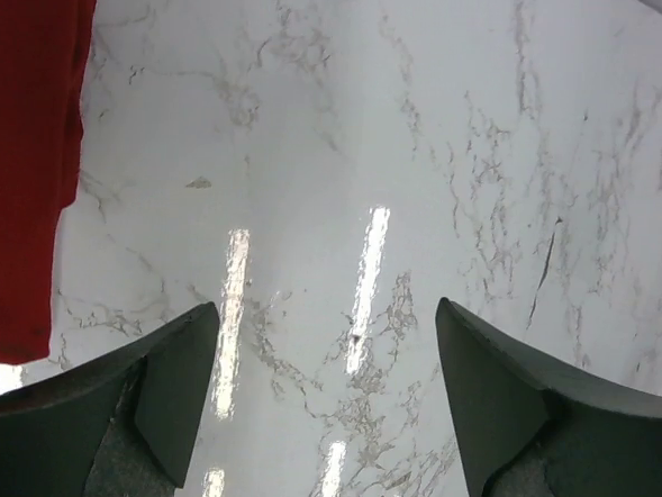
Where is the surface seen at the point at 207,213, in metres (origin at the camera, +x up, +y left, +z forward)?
(0.018, 0.063, 0.224)

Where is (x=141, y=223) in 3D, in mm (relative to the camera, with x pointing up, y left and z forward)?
(12, 91, 210)

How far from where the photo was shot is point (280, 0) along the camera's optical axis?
21.3 cm

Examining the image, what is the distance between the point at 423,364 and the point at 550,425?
0.27 meters

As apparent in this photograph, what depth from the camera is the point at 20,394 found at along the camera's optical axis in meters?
0.07

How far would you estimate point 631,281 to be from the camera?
457 millimetres

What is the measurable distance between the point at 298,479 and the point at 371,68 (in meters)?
0.27

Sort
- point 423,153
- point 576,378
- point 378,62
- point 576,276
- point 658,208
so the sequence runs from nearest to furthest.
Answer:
1. point 576,378
2. point 378,62
3. point 423,153
4. point 576,276
5. point 658,208

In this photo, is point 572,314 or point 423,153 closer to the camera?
point 423,153

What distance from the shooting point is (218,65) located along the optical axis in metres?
0.21

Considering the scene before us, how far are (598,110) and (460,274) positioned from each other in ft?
0.58

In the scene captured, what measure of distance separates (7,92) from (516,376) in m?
0.18

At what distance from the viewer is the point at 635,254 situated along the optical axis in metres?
0.45

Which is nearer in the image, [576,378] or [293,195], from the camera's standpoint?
[576,378]

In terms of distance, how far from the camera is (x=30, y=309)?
0.18m

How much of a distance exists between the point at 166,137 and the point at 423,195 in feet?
0.53

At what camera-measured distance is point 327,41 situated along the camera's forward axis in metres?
0.23

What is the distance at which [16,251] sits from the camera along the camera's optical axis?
0.557ft

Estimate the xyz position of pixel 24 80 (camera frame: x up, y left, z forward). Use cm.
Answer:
(5.9, 10.7, 15.2)

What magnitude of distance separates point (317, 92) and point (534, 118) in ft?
0.58

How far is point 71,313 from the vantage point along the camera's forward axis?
206mm

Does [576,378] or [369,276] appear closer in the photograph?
[576,378]

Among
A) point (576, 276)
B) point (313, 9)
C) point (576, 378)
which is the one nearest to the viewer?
point (576, 378)
